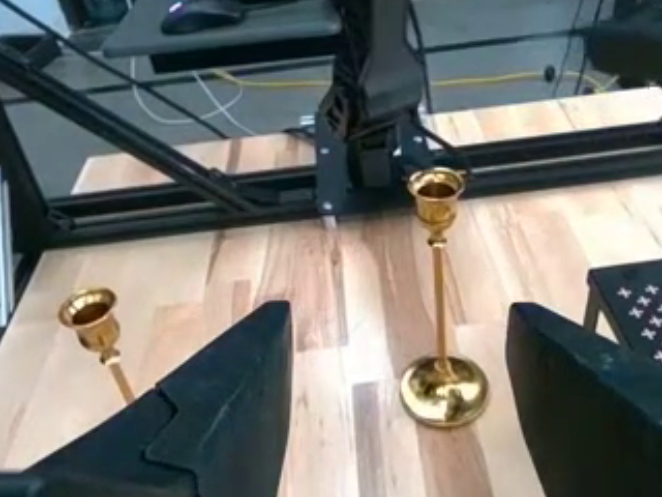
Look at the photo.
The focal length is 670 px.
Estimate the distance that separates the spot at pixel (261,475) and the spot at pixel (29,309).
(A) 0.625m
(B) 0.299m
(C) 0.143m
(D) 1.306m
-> (A) 0.625m
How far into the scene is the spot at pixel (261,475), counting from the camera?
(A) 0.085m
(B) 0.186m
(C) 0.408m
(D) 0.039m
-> (A) 0.085m
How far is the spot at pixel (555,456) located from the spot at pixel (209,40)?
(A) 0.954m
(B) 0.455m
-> (A) 0.954m
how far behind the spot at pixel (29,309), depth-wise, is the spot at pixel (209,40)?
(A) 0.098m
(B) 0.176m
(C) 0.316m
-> (C) 0.316m
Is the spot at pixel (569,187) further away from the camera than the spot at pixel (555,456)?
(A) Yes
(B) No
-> (A) Yes
